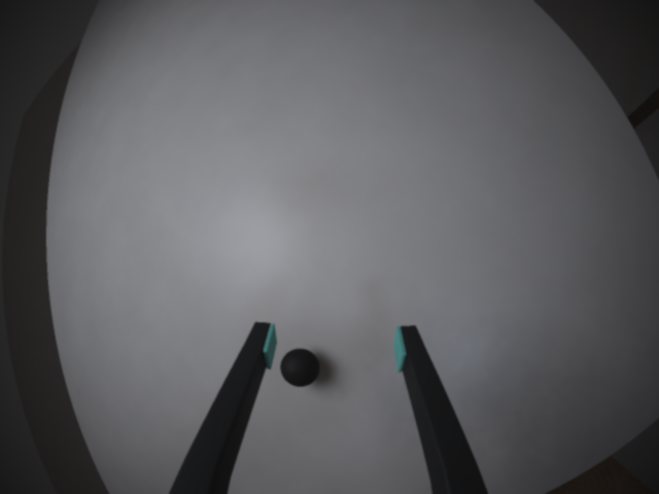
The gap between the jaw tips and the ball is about 0.084 m.
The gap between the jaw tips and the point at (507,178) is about 0.201 m.
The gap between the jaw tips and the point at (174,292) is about 0.221 m.
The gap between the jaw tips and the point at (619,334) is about 0.274 m.
